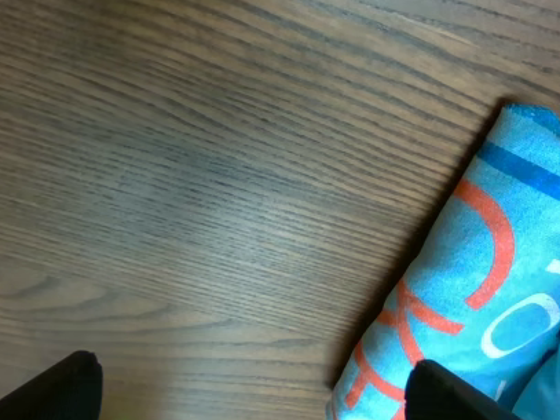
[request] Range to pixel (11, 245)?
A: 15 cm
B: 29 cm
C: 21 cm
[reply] C: 21 cm
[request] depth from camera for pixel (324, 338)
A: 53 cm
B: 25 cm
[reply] B: 25 cm
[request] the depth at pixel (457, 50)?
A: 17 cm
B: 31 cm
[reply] A: 17 cm
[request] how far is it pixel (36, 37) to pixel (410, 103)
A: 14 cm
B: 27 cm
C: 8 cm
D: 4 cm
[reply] A: 14 cm
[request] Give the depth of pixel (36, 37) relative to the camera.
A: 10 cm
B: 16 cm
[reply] B: 16 cm
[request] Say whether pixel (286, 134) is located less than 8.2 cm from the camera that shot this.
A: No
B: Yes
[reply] A: No
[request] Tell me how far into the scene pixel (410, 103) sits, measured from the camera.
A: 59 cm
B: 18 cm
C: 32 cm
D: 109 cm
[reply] B: 18 cm
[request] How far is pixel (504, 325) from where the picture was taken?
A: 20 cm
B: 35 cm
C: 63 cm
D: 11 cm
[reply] A: 20 cm
